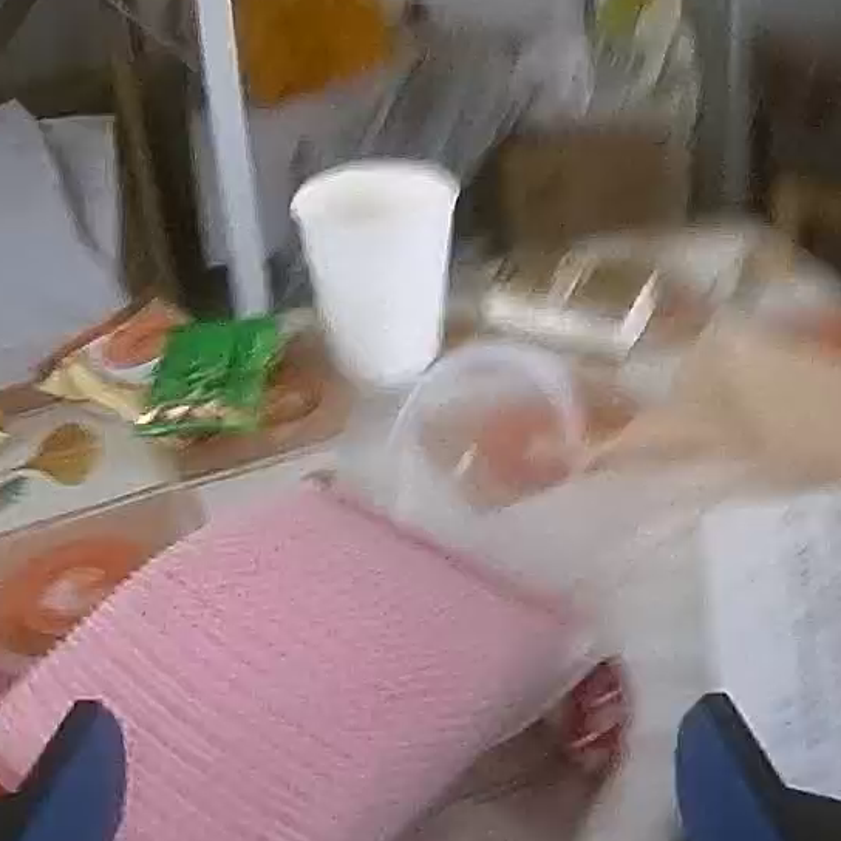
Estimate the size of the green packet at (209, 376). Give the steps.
Physical span ~ 4.9 cm
Edge pixels: (153, 376), (269, 376)
Span in pixels = 269 - 153 = 116 px
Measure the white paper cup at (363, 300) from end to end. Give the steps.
Physical span ~ 10.4 cm
Edge pixels: (354, 379), (379, 161)
Span in pixels = sqrt((379 - 354)**2 + (379 - 161)**2) = 219 px
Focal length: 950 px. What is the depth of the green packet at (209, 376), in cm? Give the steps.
Depth = focal length * physical span / span in pixels = 950 * 4.9 / 116 = 40.1 cm
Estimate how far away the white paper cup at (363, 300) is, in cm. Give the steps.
Depth = focal length * physical span / span in pixels = 950 * 10.4 / 219 = 45.1 cm
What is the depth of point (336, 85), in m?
1.606
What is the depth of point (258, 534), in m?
0.207
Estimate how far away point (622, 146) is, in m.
1.439
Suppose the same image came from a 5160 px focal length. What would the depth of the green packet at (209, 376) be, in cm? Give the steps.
Depth = focal length * physical span / span in pixels = 5160 * 4.9 / 116 = 218.0 cm
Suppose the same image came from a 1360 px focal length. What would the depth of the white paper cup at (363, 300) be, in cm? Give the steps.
Depth = focal length * physical span / span in pixels = 1360 * 10.4 / 219 = 64.6 cm
